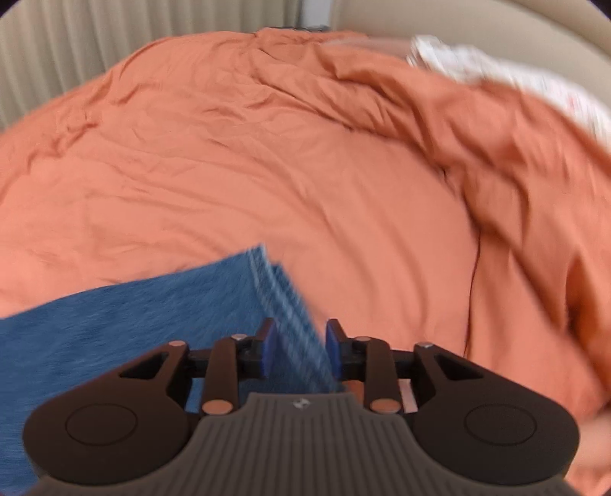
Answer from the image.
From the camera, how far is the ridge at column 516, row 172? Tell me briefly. Estimated at 25.1 centimeters.
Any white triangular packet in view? No.
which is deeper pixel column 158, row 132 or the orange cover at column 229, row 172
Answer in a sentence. Pixel column 158, row 132 sits farther back.
